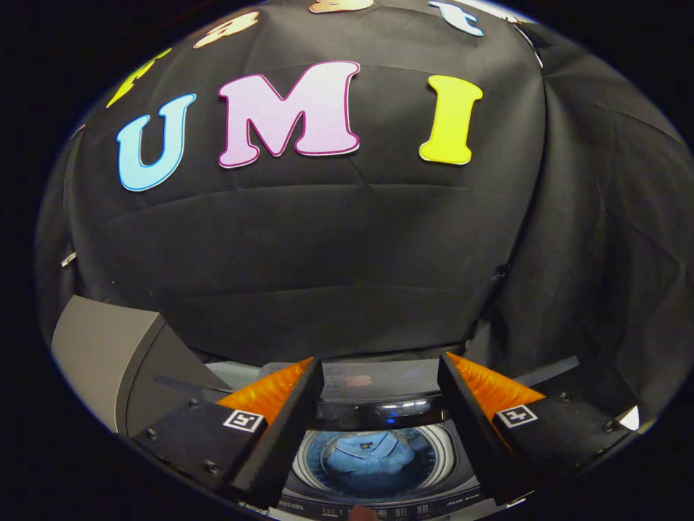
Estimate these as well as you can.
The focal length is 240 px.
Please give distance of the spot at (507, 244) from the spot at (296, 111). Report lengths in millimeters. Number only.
793

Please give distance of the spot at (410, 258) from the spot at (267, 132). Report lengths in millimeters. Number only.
577

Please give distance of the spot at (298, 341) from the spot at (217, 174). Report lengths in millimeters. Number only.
744

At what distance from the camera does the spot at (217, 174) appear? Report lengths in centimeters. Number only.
52.5

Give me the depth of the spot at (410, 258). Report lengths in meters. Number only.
0.700

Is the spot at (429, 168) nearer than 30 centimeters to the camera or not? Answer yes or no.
No

